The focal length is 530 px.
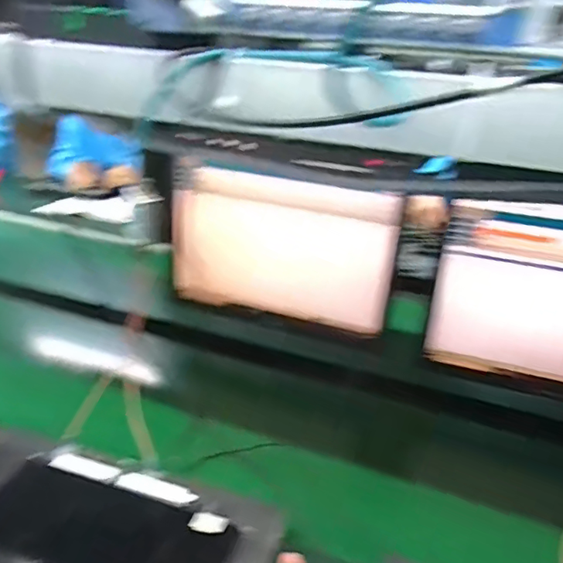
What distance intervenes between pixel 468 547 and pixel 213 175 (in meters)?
0.64

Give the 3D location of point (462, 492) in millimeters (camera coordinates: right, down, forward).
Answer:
(258, 300, 750)

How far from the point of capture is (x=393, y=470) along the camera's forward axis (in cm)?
80.2

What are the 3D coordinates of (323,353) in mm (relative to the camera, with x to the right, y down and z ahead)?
(66, 112, 825)

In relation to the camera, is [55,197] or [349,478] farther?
[55,197]

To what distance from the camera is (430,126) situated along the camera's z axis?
13.24 inches

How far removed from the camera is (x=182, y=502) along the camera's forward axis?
0.53m

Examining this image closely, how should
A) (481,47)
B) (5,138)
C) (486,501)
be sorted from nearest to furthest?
(481,47)
(486,501)
(5,138)

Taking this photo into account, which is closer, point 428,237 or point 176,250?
point 428,237

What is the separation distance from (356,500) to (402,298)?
0.32 metres

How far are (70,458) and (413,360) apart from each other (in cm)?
48.3

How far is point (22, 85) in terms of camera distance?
41.6 centimetres

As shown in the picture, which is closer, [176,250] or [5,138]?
[176,250]

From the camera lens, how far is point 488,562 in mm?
708

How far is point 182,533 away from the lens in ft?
2.13

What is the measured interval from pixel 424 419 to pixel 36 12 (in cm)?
69.0

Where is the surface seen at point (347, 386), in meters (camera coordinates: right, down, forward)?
(0.104, 0.164, 0.825)

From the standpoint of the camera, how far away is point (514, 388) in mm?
735

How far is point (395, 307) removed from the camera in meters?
0.79

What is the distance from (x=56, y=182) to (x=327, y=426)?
45.11 inches

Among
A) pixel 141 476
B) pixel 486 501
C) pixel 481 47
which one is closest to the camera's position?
pixel 481 47

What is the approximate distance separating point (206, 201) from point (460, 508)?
22.80 inches

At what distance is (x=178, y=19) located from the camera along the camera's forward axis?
1.288ft
